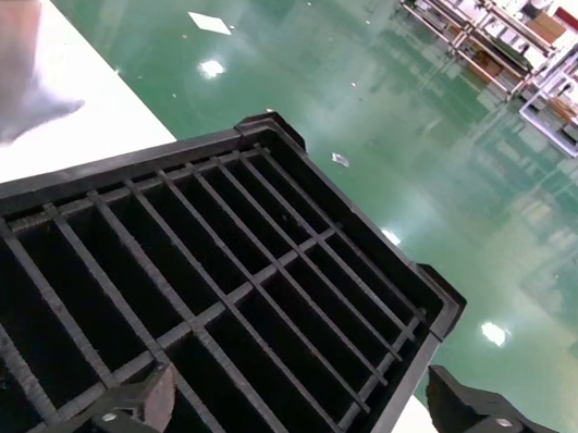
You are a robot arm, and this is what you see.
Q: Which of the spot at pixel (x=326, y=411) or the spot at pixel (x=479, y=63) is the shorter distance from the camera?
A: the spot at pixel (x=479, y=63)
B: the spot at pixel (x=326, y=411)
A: B
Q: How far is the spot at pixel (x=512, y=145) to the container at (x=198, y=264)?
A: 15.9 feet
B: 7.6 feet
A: A
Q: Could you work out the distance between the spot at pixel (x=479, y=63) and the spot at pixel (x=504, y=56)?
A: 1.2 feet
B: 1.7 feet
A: A
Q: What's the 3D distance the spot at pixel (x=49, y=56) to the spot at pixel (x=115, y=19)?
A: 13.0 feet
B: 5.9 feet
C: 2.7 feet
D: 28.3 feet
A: B
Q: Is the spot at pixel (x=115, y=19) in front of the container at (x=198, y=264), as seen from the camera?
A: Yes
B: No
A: B
